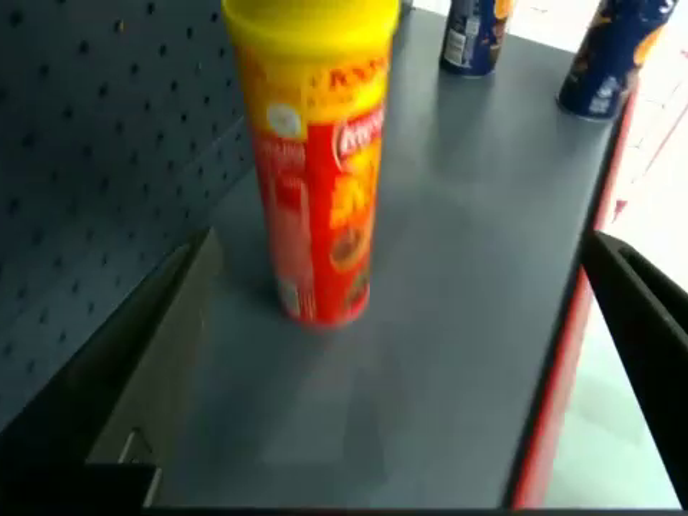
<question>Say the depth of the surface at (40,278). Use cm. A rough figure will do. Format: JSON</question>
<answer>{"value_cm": 30}</answer>
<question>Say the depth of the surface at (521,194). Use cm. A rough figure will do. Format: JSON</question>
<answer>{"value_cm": 42}</answer>
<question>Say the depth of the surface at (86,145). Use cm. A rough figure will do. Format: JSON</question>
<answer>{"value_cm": 29}</answer>
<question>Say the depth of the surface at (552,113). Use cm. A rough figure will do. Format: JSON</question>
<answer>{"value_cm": 50}</answer>
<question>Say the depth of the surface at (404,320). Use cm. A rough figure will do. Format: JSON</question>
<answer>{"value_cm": 34}</answer>
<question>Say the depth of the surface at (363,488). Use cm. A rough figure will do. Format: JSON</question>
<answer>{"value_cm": 27}</answer>
